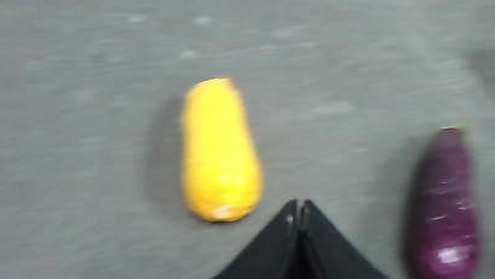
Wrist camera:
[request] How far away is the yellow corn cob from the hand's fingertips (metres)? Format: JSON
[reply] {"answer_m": 0.195}
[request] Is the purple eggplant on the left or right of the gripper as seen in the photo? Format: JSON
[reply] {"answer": "right"}
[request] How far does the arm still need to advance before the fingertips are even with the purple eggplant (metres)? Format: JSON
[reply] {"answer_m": 0.143}
